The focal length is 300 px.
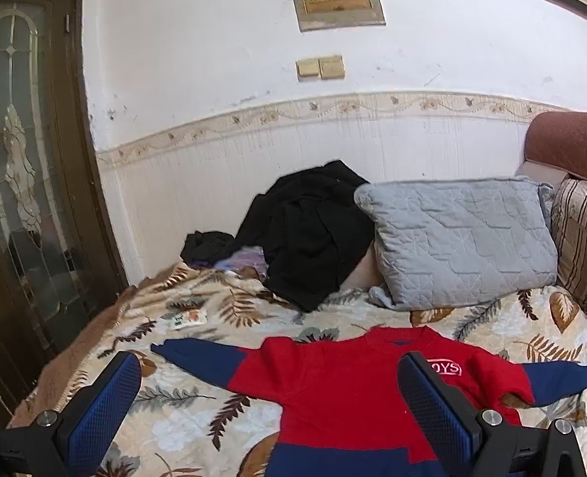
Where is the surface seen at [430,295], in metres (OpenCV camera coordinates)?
(0.328, 0.127, 0.654)

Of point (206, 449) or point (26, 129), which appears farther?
point (26, 129)

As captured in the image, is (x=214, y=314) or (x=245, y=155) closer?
(x=214, y=314)

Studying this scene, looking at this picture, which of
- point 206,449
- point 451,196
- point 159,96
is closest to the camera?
point 206,449

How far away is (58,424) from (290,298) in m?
0.735

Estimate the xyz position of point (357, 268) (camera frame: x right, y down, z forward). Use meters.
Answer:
(0.184, 0.084, 0.843)

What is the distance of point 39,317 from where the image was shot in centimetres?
79.9

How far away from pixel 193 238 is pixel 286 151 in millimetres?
512

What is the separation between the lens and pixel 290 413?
0.429 meters

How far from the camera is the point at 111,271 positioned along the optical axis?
1.236 meters

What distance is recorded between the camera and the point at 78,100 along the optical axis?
1.001m

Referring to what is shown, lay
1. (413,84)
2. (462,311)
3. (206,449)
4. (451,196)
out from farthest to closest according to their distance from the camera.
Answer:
1. (413,84)
2. (451,196)
3. (462,311)
4. (206,449)

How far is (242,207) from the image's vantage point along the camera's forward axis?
1.195m

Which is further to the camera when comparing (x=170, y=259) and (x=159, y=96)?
(x=170, y=259)

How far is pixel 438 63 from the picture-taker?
35.10 inches

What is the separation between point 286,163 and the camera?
43.69 inches

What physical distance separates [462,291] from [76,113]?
1578 mm

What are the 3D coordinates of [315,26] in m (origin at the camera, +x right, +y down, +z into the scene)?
(0.101, -0.800, 0.926)

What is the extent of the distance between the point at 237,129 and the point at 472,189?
85.1 centimetres

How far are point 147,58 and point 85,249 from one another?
0.898 metres

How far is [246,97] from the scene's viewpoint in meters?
1.056

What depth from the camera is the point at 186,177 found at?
1.194 m

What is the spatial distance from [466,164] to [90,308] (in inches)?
65.34
